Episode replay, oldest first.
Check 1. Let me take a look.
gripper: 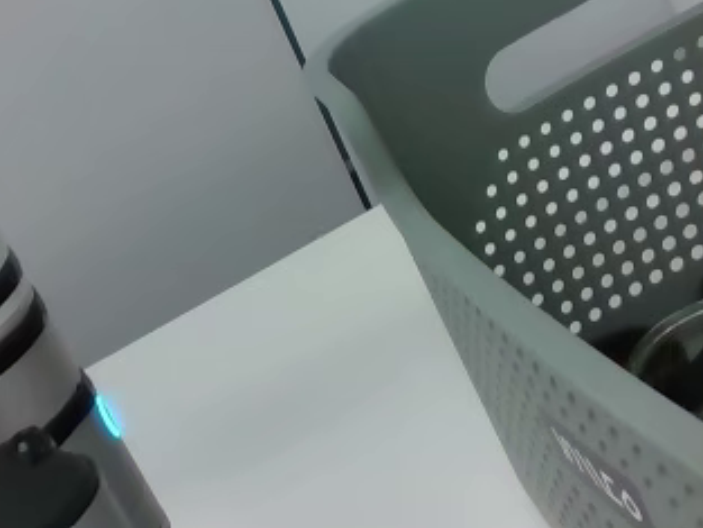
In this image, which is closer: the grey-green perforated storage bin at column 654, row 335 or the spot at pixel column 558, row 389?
The spot at pixel column 558, row 389.
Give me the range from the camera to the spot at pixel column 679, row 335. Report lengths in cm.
51.6 cm.
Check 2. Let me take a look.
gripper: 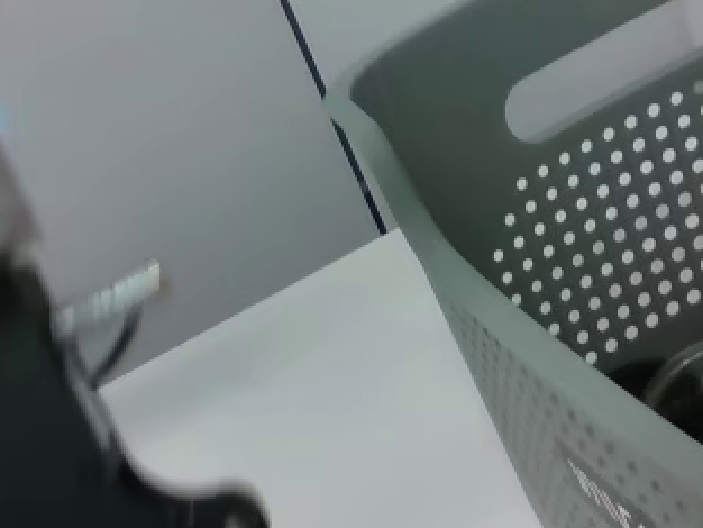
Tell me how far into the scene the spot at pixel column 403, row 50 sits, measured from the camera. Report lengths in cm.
49.8 cm.
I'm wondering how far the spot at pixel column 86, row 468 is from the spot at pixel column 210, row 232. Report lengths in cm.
55.5 cm.
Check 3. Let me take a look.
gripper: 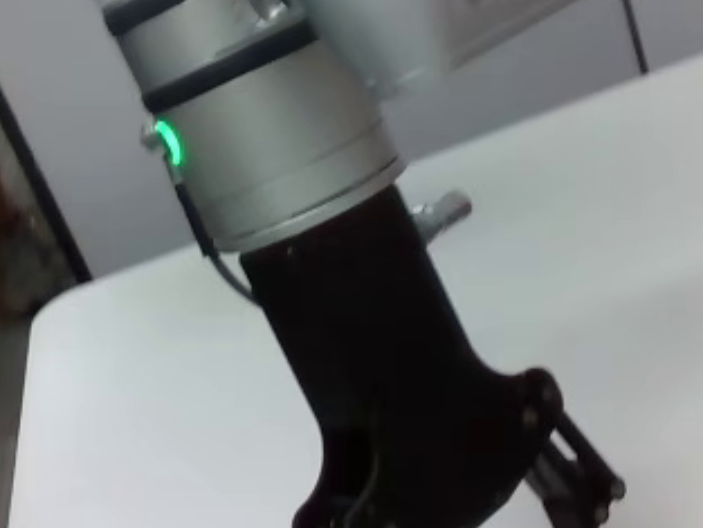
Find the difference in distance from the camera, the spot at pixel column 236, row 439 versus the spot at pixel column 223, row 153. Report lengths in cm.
24.8 cm.
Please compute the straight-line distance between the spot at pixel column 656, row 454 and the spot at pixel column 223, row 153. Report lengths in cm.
23.2 cm.
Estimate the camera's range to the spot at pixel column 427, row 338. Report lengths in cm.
37.0 cm.
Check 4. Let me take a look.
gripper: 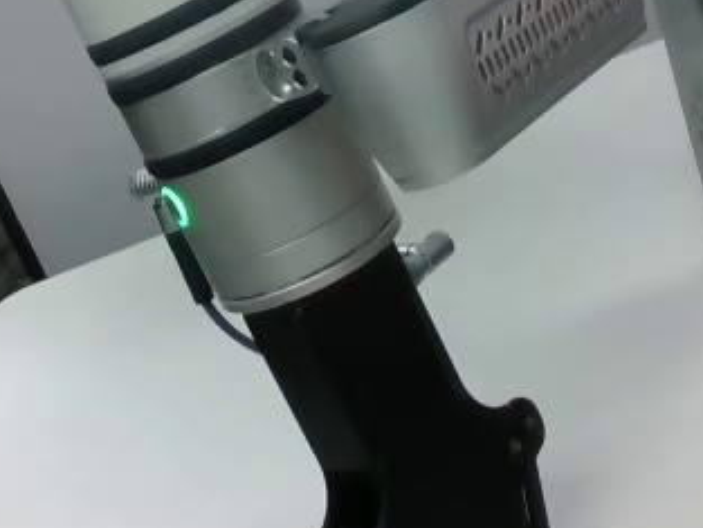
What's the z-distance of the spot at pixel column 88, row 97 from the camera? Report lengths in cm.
83.5 cm.
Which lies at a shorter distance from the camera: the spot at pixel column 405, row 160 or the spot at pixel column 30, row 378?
The spot at pixel column 405, row 160.
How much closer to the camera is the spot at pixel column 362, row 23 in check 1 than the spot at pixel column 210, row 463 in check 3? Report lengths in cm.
10.6 cm.
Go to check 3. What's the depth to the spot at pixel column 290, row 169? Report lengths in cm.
35.5 cm.
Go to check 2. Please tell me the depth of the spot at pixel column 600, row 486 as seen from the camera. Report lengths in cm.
37.6 cm.
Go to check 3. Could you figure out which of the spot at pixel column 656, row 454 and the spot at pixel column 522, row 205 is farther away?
The spot at pixel column 522, row 205.
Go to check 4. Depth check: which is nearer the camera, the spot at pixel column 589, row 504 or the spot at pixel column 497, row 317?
The spot at pixel column 589, row 504.
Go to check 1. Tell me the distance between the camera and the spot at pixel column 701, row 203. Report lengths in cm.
57.0 cm.
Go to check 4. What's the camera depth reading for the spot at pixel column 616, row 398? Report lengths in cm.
53.2 cm.
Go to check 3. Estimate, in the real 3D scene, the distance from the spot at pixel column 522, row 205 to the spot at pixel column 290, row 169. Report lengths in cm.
36.3 cm.
